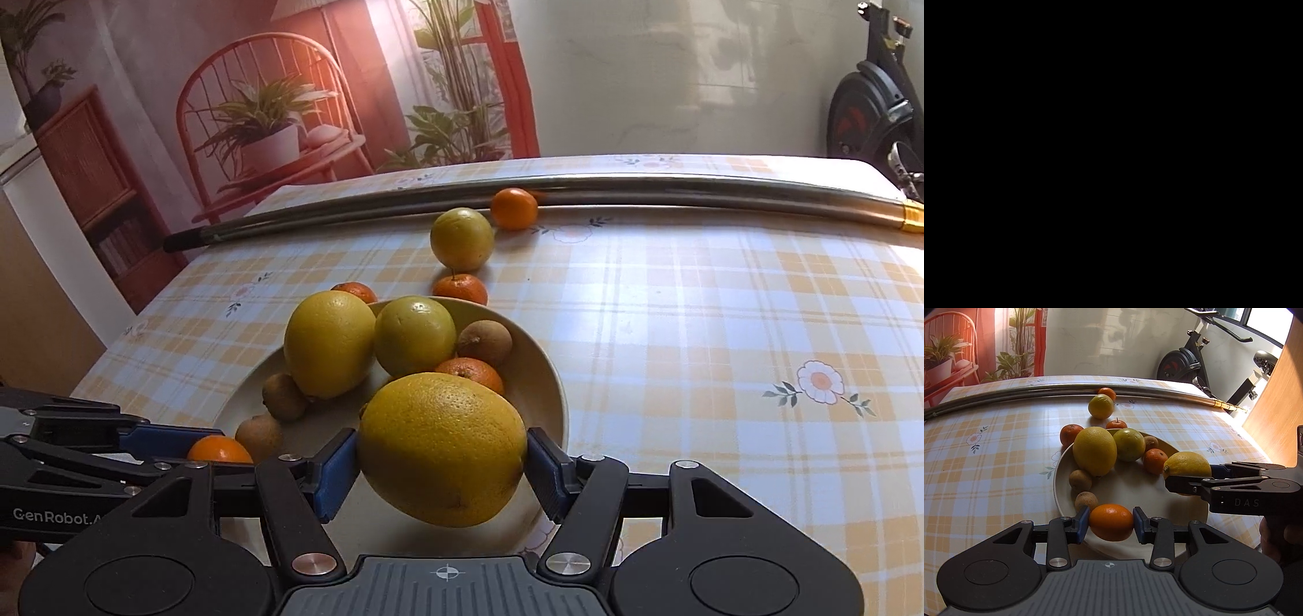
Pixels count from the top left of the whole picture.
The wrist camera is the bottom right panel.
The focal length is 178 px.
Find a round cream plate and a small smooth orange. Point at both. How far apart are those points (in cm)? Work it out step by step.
Round cream plate: pixel (1064, 471), depth ≈ 20.5 cm
Small smooth orange: pixel (1110, 521), depth ≈ 12.6 cm
Offset across the image ≈ 6.5 cm
Depth offset = 20.5 − 12.6 = 7.9 cm
Total distance = √(offset across the image² + depth offset²) = √(6.5² + 7.9²) = 10.2 cm
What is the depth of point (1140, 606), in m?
0.039
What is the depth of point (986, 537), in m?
0.152
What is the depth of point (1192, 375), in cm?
102.1
